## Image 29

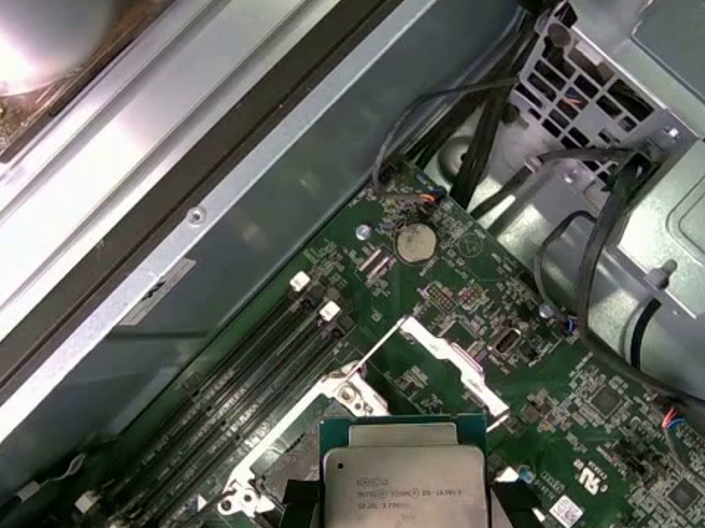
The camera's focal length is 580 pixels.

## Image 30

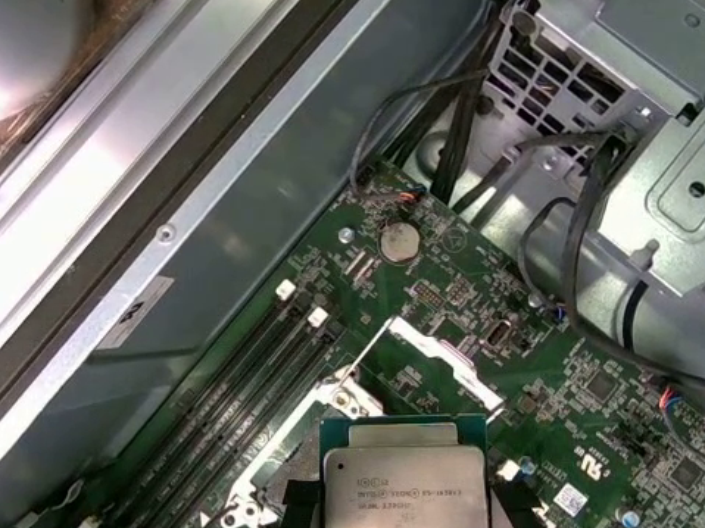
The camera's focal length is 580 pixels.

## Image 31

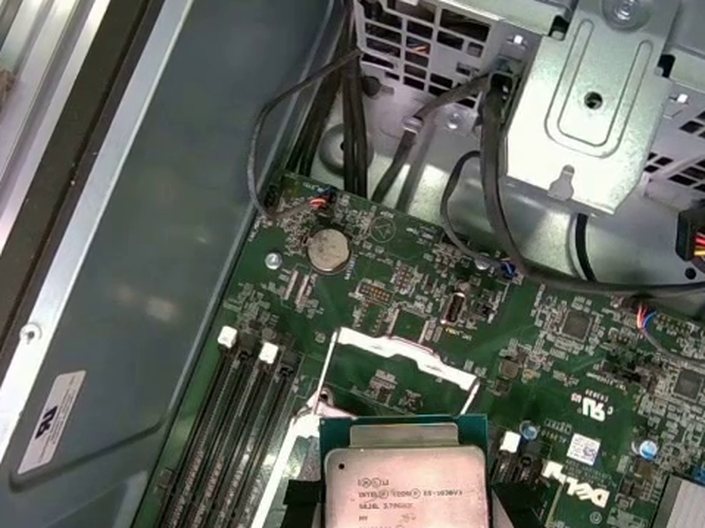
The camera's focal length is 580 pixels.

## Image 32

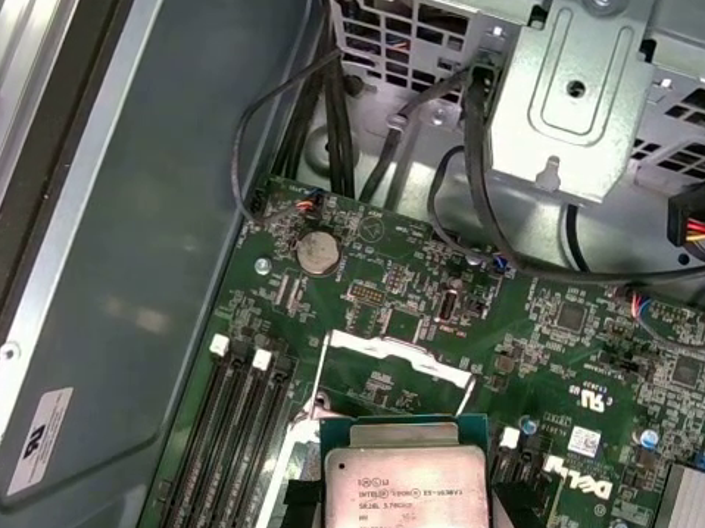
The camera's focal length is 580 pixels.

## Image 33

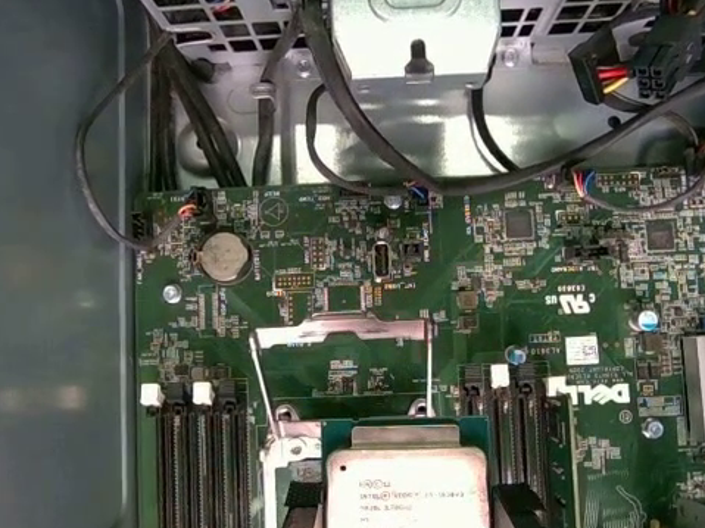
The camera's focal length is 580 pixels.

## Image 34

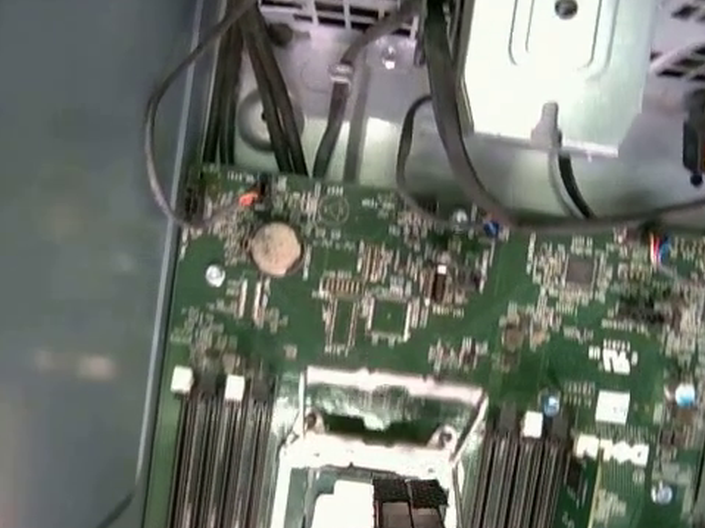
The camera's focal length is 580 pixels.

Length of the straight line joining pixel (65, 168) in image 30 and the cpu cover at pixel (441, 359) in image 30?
The distance is about 23.2 centimetres.
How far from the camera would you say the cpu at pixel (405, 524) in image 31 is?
About 14.4 centimetres.
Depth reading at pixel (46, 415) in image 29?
Its depth is about 20.8 centimetres.
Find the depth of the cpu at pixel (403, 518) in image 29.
14.6 centimetres or so.
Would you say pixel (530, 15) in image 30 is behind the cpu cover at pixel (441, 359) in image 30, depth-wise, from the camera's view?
No
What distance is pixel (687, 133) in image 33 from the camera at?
23.7 centimetres.
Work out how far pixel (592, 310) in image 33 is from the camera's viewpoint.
About 23.6 centimetres from the camera.
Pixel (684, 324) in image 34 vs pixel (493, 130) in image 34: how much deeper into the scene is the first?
Approximately 8.1 centimetres.
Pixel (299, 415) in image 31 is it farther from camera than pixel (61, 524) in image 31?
Yes
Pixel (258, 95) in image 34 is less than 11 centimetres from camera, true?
No
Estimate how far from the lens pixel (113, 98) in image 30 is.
Depth: 33.2 centimetres.
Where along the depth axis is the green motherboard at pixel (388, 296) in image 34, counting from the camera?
Around 23.5 centimetres.
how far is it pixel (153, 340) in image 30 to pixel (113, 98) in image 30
They're about 17.7 centimetres apart.
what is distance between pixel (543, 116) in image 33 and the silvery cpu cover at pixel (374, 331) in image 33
Close to 12.3 centimetres.
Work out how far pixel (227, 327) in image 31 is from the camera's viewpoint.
That's 27.7 centimetres.
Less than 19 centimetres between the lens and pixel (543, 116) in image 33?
No
